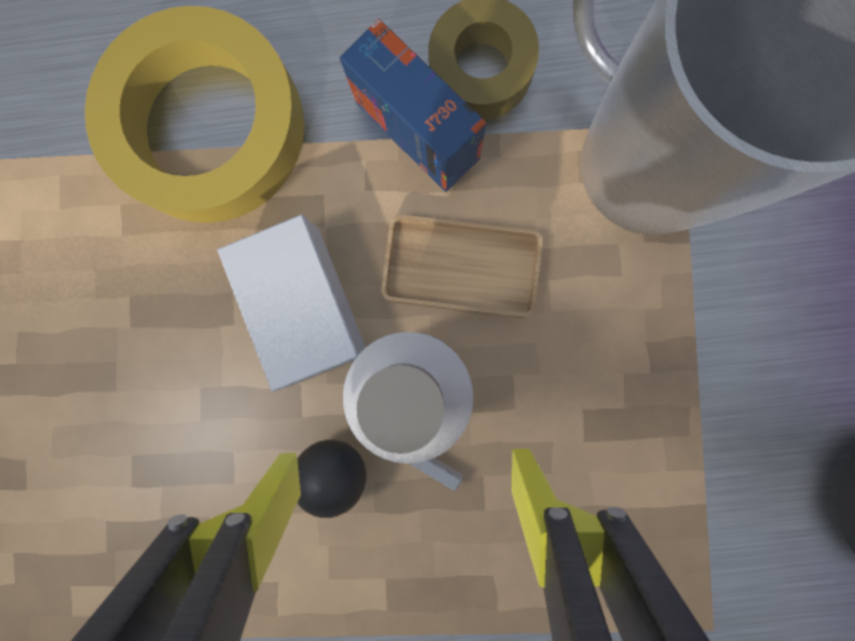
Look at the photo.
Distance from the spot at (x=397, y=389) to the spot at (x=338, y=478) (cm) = 9.7
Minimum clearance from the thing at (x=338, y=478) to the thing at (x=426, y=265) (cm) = 8.1
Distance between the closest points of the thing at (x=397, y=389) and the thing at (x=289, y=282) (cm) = 0.5
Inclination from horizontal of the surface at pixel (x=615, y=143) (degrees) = 87
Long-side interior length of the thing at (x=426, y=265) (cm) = 8.2
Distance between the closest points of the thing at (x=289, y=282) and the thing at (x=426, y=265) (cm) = 2.1
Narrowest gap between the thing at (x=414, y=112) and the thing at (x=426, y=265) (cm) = 1.8
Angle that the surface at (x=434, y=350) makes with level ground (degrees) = 58
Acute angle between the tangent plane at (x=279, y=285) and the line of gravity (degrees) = 90
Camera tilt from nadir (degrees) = 3
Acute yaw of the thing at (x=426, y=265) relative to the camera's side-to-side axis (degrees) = 7
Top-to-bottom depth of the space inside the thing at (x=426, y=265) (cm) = 0.8
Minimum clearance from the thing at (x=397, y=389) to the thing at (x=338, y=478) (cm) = 2.1
